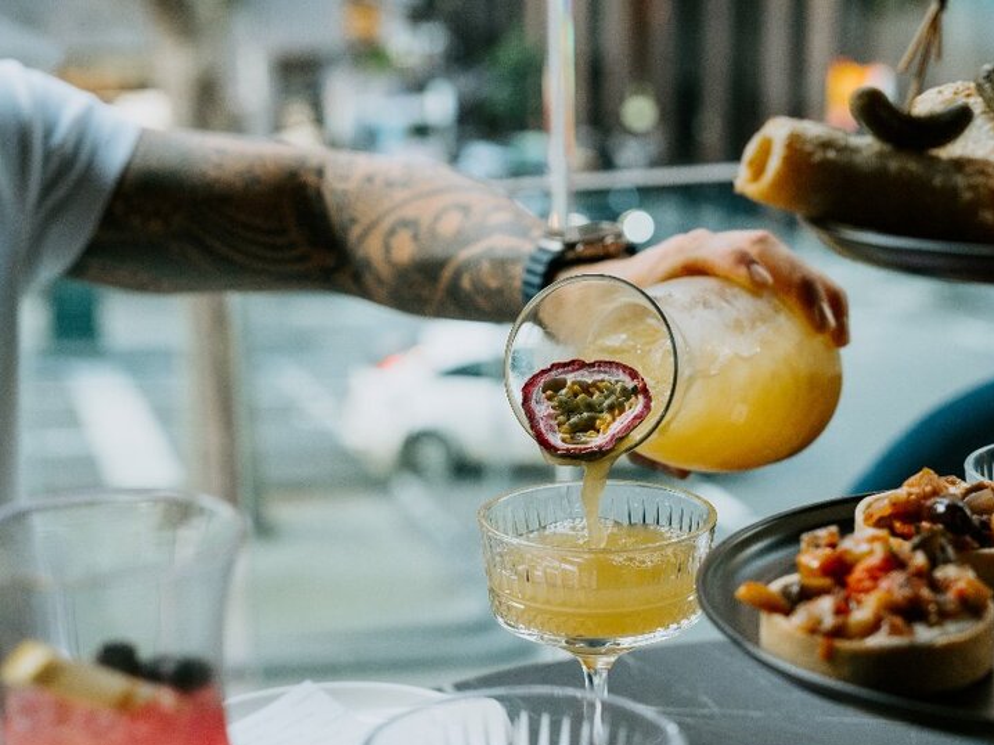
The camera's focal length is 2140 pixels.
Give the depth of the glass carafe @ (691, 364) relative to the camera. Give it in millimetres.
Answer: around 924 mm
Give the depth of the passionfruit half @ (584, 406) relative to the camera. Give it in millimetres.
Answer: around 888 mm
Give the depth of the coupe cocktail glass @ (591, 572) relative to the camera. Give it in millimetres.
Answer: around 880 mm
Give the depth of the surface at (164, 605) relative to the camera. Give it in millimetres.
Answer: around 699 mm
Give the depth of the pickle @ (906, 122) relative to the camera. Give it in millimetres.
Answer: around 737 mm
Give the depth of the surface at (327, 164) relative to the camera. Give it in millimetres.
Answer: around 1366 mm
